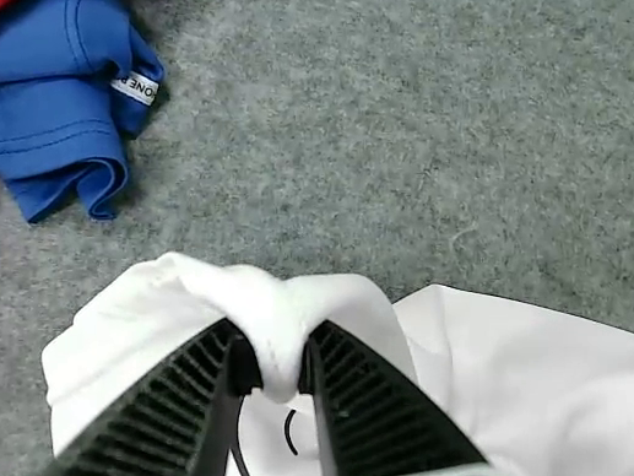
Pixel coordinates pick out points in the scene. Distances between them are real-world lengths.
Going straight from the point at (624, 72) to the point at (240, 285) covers 0.239 m.
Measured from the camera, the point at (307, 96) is 0.273 m away.
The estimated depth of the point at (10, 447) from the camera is 0.224 m.
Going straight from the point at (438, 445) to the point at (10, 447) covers 0.205 m.
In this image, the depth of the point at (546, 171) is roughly 0.261 m.
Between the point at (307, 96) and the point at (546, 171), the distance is 0.117 m.
